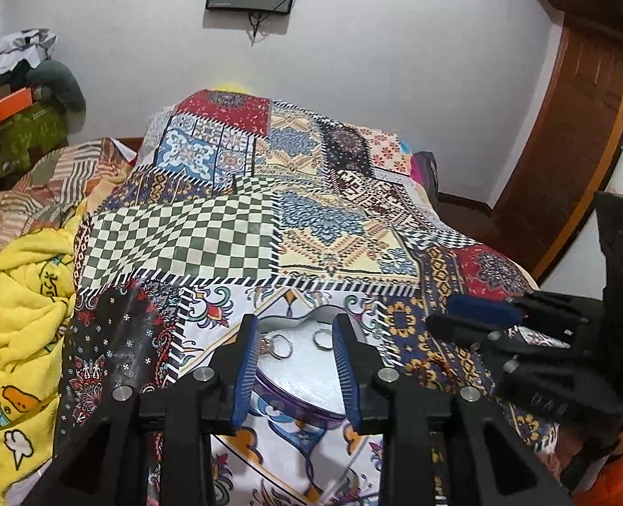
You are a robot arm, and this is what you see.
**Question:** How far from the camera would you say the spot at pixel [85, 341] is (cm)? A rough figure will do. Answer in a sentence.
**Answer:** It's about 20 centimetres away.

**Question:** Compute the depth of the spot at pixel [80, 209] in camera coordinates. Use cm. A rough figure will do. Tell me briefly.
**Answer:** Close to 40 centimetres.

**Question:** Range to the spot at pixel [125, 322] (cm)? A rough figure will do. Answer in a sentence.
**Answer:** Its depth is about 20 centimetres.

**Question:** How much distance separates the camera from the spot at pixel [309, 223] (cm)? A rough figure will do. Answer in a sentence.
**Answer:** I'd say 32 centimetres.

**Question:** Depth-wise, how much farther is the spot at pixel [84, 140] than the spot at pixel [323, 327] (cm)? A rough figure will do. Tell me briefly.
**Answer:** 89 centimetres behind.

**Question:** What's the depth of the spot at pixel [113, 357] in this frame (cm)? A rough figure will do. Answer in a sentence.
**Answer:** It's about 18 centimetres away.

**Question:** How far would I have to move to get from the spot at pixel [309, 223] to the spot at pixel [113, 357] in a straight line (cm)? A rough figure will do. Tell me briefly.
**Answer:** Looks like 26 centimetres.

